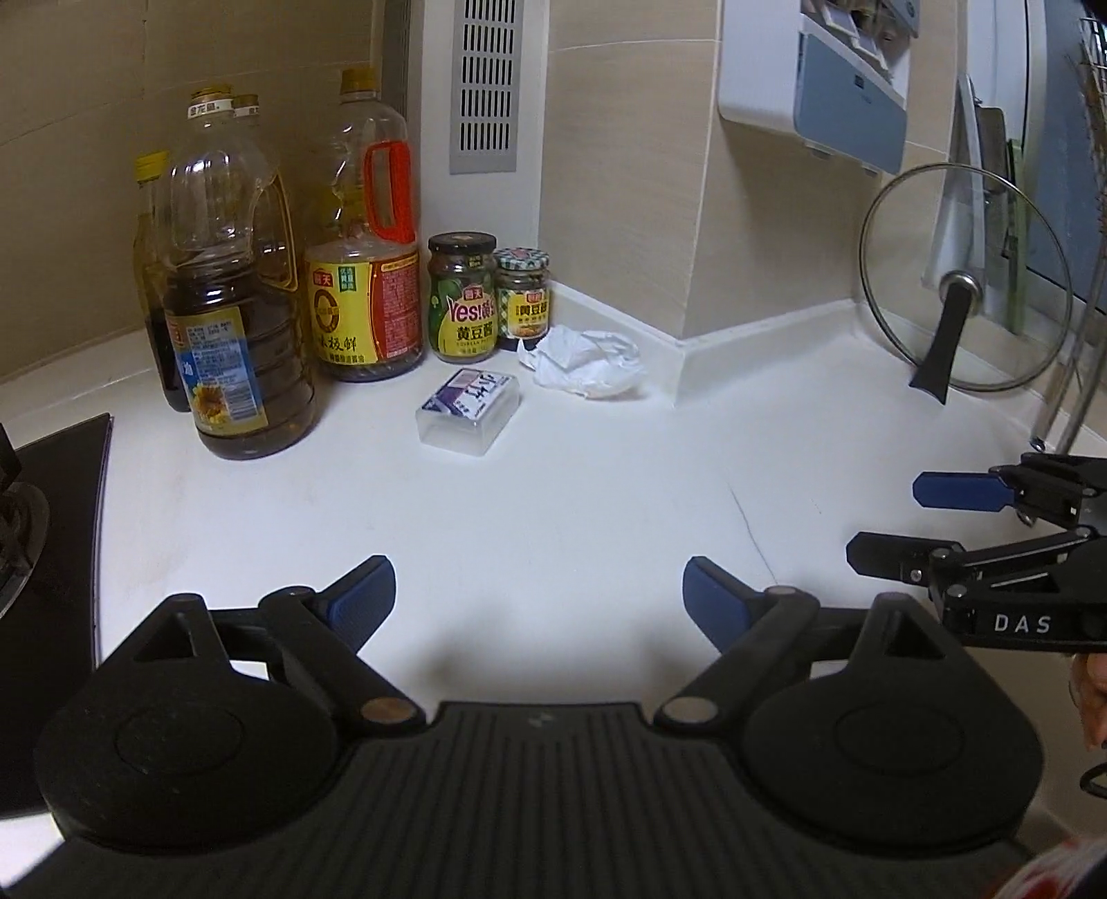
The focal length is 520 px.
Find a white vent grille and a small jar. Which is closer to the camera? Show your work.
White vent grille: at (490, 26), depth: about 40.0 cm
Small jar: at (463, 323), depth: about 48.2 cm
Depths: 40.0 < 48.2
Answer: white vent grille
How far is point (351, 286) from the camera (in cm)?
41.4
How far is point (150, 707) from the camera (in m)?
0.049
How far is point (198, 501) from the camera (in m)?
0.323
